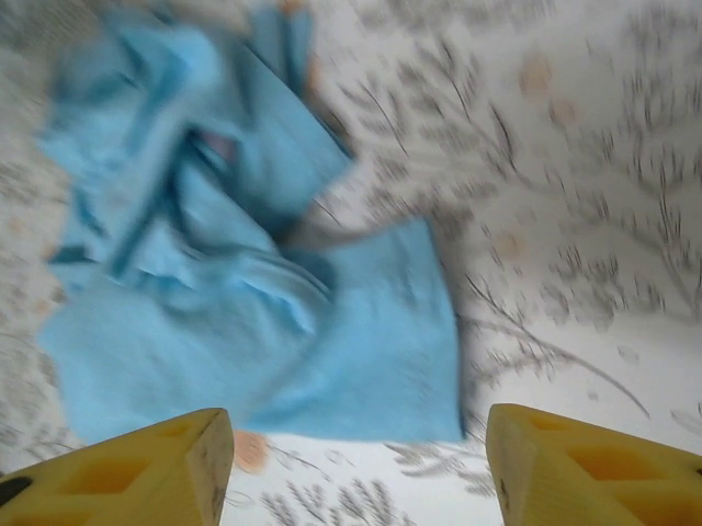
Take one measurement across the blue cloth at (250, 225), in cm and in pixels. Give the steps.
Actual size ≈ 20.0 cm
Edges: (250, 38), (251, 430)
Apparent size = √((251 - 250)² + (430 - 38)²) = 392 px
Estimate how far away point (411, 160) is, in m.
0.191
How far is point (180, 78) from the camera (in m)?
0.196
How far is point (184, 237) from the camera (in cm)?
18.8
